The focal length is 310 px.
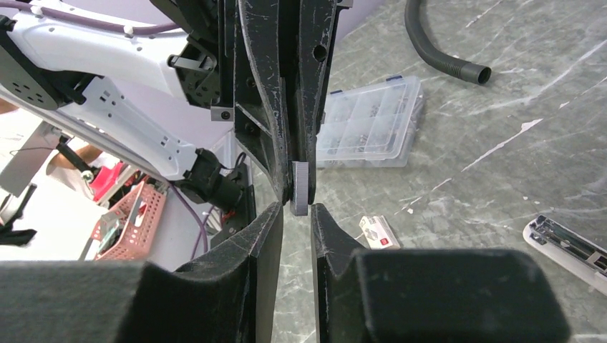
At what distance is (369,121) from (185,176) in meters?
0.325

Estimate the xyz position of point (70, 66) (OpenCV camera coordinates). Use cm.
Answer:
(-26.0, -11.4, 33.5)

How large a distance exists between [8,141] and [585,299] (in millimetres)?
1211

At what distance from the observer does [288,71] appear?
0.168m

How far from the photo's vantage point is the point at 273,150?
0.172 m

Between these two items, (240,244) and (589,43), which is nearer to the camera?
(240,244)

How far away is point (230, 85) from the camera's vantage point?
20.6 cm

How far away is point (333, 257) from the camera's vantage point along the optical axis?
7.9 centimetres

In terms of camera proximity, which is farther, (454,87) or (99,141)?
(99,141)

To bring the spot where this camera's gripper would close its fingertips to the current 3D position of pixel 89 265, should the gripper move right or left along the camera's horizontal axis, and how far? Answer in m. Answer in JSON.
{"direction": "left", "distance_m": 0.018}

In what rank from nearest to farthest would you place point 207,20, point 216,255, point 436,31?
point 216,255 → point 207,20 → point 436,31

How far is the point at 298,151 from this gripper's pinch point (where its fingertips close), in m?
0.029

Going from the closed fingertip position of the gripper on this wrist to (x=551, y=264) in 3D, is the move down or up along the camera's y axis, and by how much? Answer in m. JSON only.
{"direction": "down", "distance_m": 0.064}

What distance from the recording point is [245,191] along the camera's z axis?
648mm

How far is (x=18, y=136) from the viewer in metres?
0.851

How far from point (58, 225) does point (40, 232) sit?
15.8cm

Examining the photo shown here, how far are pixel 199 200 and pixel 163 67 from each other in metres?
0.332

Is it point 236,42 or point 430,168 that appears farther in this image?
point 430,168

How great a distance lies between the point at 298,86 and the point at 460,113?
0.328 metres

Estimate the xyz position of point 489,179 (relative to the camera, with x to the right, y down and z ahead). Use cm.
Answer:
(20.2, 1.0, 34.4)

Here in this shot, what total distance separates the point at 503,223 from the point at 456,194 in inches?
2.39

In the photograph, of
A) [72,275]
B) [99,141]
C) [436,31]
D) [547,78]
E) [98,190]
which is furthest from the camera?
[98,190]

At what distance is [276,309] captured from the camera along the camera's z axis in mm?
444

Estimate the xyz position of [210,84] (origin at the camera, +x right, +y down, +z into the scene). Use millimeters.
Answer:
(-94, -82, 296)

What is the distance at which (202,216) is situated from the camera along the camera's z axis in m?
0.728

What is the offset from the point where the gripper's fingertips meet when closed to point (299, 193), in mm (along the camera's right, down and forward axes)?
(1, -8, -2)

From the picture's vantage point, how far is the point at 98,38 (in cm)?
30.5
